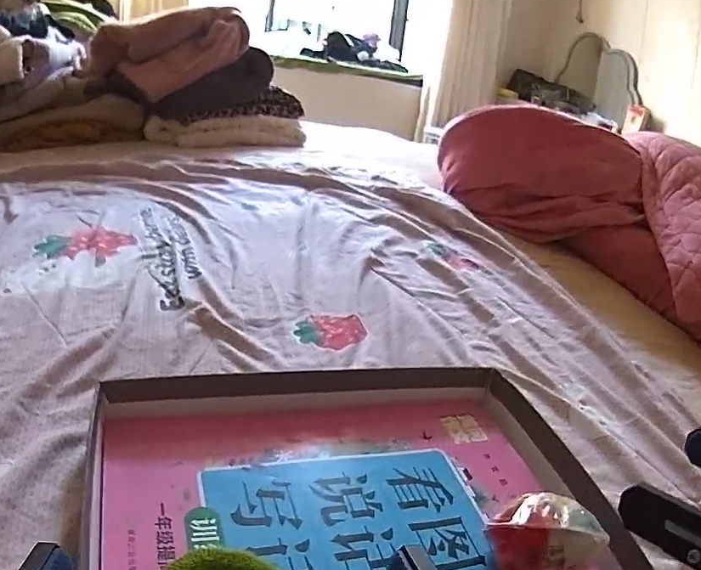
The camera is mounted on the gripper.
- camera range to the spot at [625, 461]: 0.372 metres
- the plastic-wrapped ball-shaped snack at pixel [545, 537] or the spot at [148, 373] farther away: the spot at [148, 373]
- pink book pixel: [157, 452]
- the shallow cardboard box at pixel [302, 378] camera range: 0.359 metres
